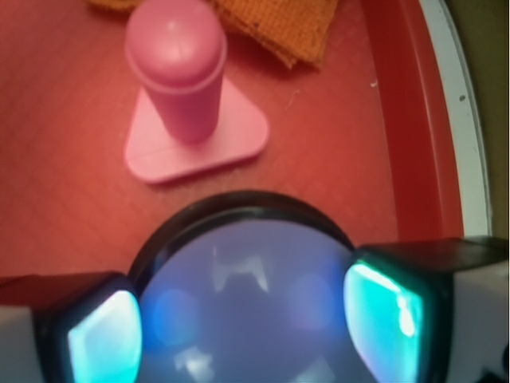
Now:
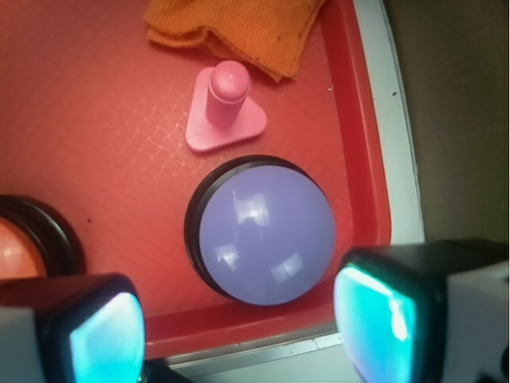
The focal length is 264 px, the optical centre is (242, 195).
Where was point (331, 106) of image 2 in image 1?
[375, 112]
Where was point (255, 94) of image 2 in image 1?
[252, 88]
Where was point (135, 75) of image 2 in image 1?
[60, 55]
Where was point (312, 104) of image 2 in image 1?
[345, 107]
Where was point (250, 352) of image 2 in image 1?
out of view
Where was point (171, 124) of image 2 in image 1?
[112, 133]
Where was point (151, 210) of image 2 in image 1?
[73, 274]
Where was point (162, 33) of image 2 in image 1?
out of view
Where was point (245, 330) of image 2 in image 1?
out of view
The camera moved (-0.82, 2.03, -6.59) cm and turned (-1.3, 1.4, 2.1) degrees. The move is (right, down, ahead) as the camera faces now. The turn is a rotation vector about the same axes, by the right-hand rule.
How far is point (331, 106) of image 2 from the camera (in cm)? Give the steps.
In image 1: (375, 112)
Lens distortion: small
Without the rotation = (375, 112) rotated by (1.3, -1.4, -2.1) degrees = (365, 102)
Parallax in x = 365 - 331 = 34 px
Pixels from centre = 365 - 242 = 123 px
Depth = (focal length * move right - pixels from centre * move ahead) / parallax = (264 * (-0.82) - 123 * (-6.59)) / 34 = (-216.48 - (-810.57)) / 34 = 594.09 / 34 = 17.5 cm
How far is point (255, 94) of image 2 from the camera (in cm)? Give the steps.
In image 1: (252, 88)
Lens distortion: small
Without the rotation = (252, 88) rotated by (1.3, -1.4, -2.1) degrees = (242, 81)
Parallax in x = 242 - 255 = -13 px
Pixels from centre = 242 - 242 = 0 px
Depth = (focal length * move right - pixels from centre * move ahead) / parallax = (264 * (-0.82) - 0 * (-6.59)) / (-13) = (-216.48 - 0) / (-13) = -216.48 / (-13) = 16.7 cm
